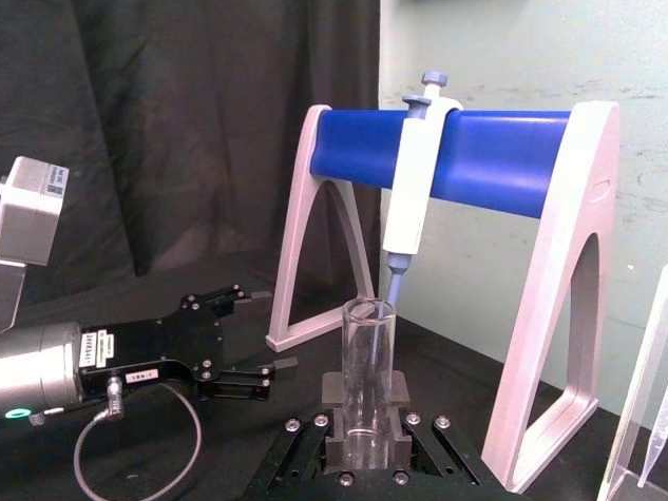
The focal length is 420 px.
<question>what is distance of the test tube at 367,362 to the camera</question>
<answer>13.8 centimetres, roughly.</answer>
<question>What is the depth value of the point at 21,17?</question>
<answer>The camera is 52.0 centimetres from the point at 21,17.</answer>
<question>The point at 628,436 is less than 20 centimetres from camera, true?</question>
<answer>no</answer>
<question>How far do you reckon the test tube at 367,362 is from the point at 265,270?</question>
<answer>61.8 centimetres or so.</answer>
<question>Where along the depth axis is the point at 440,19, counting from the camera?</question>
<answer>I'd say 72.6 centimetres.</answer>
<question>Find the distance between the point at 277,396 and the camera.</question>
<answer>42.0 centimetres.</answer>
